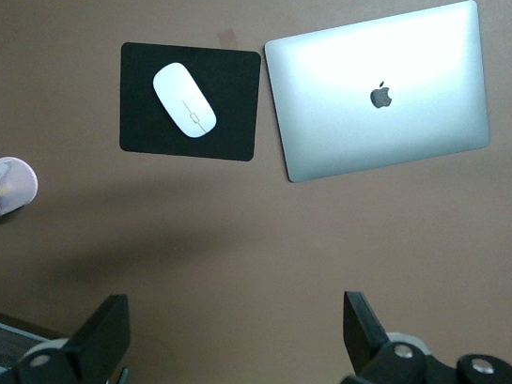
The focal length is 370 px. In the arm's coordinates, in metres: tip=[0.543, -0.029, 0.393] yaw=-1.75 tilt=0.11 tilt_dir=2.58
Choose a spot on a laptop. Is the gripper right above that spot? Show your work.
Laptop: pixel (384, 91)
Where the gripper would land: (265, 155)
Offset right in the picture ≈ 0.176 m
Offset up in the picture ≈ 0.091 m
Picture right, in the arm's axes = (cos(yaw), sin(yaw)) = (cos(-1.75), sin(-1.75)) = (-0.178, -0.984)
Picture up, in the arm's axes = (-sin(yaw), cos(yaw)) = (0.984, -0.178)
Move = offset right × picture right + offset up × picture up = 0.176 × (-0.178, -0.984) + 0.091 × (0.984, -0.178) = (0.058, -0.189) m
Target = tip + move = (0.543, -0.029) + (0.058, -0.189) = (0.601, -0.218) m
Distance to move = √(0.058² + (-0.189)²) = 0.198 m
Lined up (within 0.02 m)? 0.198 ≥ 0.02, so no
